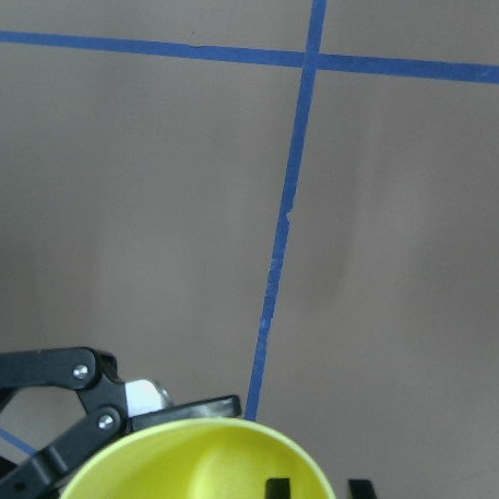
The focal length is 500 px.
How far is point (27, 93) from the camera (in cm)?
46.2
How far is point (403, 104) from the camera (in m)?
0.308
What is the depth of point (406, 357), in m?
0.323
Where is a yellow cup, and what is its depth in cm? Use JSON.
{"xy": [191, 458], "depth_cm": 19.1}
